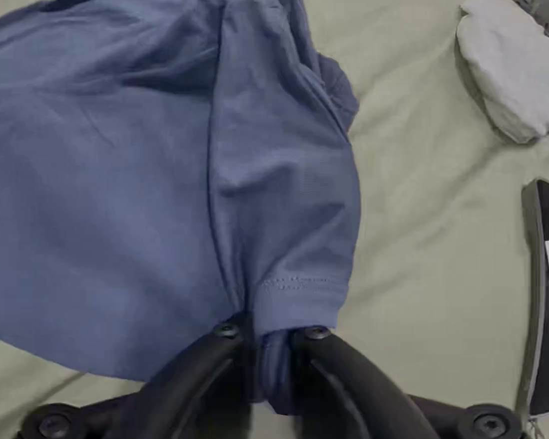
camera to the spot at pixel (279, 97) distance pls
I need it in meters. The depth is 0.111 meters.
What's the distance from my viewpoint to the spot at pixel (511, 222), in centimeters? That's 14.9 centimeters.
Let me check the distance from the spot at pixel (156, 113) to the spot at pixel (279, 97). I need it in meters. Around 0.058 meters.
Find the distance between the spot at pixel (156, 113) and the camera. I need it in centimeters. The spot at pixel (156, 113) sits about 11.9 centimeters away.
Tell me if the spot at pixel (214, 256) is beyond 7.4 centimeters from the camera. Yes
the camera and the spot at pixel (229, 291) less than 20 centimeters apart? Yes
